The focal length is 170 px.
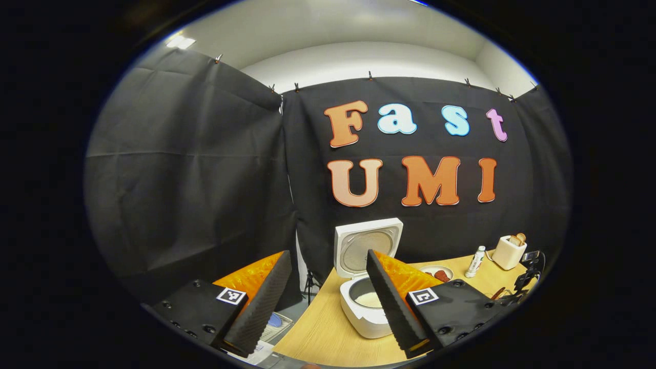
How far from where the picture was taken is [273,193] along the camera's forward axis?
945 mm

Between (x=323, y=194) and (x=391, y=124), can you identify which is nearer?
(x=391, y=124)

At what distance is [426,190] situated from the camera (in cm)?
80.2

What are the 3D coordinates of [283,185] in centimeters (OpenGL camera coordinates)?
(-29.5, -0.8, -104.3)

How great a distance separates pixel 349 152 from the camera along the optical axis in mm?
962

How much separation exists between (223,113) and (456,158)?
1.274m

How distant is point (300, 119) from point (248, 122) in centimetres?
40.5

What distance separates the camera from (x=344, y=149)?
0.973 meters

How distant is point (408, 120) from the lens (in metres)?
0.824

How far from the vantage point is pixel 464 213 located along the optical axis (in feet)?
2.335

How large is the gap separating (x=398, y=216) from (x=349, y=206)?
12.16 inches

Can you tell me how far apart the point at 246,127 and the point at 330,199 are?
0.709 metres

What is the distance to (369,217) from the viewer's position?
0.940 meters

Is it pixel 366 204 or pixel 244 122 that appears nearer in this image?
pixel 244 122

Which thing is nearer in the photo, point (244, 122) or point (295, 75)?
point (244, 122)

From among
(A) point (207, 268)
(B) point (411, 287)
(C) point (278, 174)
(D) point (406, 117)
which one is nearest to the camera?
(B) point (411, 287)

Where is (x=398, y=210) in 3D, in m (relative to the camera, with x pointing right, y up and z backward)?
(0.407, -0.174, -0.867)

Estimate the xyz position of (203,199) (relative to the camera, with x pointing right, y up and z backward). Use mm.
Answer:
(-491, -67, -507)

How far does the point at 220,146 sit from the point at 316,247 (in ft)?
3.144

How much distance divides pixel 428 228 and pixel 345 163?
680 millimetres

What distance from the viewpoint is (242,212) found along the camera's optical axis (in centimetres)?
69.8

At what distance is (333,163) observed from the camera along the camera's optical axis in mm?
1003

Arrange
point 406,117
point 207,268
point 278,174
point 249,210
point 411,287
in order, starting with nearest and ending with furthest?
point 411,287 → point 207,268 → point 249,210 → point 406,117 → point 278,174
